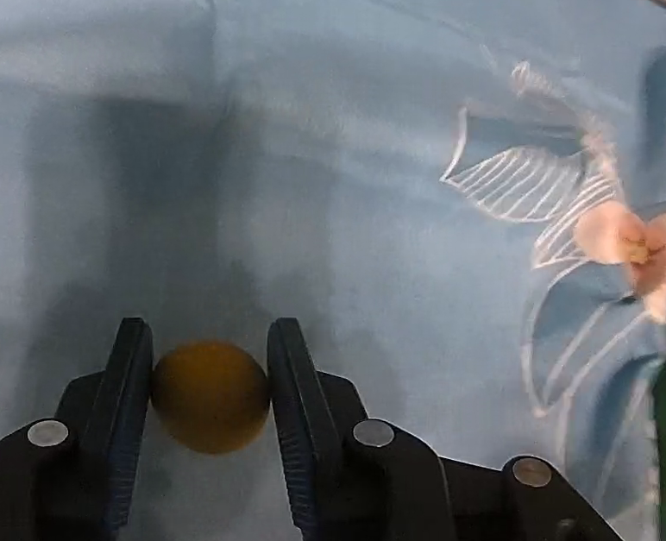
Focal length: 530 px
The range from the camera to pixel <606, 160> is 22.0 cm.
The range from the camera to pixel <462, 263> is 19.6 cm.
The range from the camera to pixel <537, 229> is 21.2 cm.
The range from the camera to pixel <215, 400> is 11.0 cm.
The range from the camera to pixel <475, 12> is 27.3 cm.
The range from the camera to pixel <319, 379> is 10.2 cm.
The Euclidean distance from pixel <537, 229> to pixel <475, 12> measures 14.2 cm.
